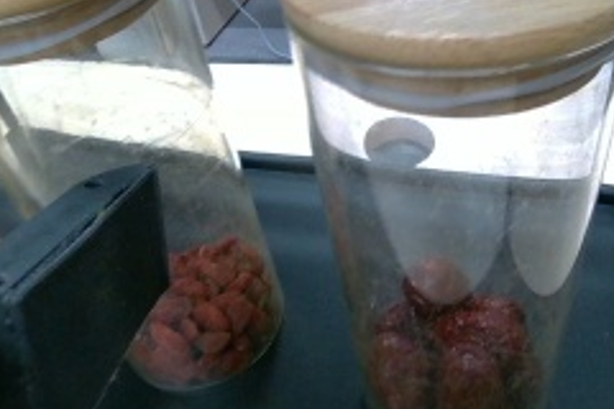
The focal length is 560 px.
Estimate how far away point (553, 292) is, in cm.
13.0
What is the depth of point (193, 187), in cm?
15.9
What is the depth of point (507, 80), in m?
0.083
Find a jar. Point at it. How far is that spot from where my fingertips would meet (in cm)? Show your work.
Where the fingertips would meet: at (403, 181), depth ~ 11.2 cm
Jar: at (24, 1), depth ~ 11.1 cm
Ahead = object depth - fingertip depth = 11.1 - 11.2 = -0.1 cm
Right of the fingertips ~ -7.6 cm
Down from the fingertips ~ -3.6 cm
Total distance = sqrt(ahead**2 + right**2 + down**2) = sqrt((-0.1)**2 + (-7.6)**2 + (-3.6)**2) = 8.4 cm
